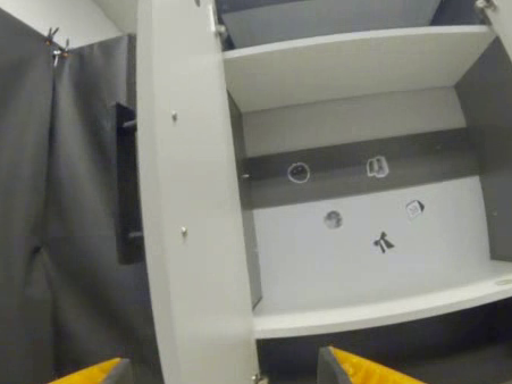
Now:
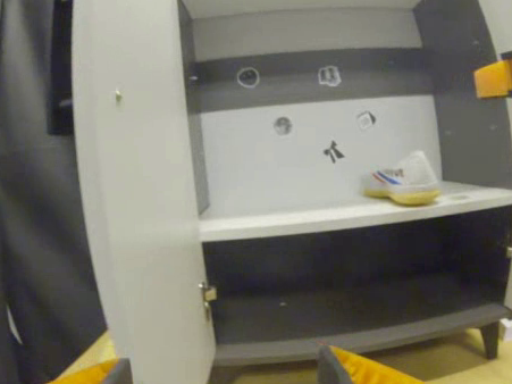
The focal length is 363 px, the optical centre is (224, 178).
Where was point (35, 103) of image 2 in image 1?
[90, 190]
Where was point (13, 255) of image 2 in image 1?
[67, 337]
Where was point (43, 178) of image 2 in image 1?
[98, 265]
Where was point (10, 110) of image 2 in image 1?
[67, 193]
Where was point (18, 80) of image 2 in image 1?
[74, 162]
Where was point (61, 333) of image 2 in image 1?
out of view
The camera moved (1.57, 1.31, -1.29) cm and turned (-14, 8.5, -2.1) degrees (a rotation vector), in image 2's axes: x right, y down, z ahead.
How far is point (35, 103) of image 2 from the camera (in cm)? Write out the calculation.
Match in image 1: (90, 190)
Lens distortion: too large to triangulate
Estimated depth ~ 53.1 cm
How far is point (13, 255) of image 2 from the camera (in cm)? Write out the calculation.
Match in image 1: (67, 337)
Lens distortion: too large to triangulate
Estimated depth ~ 53.2 cm
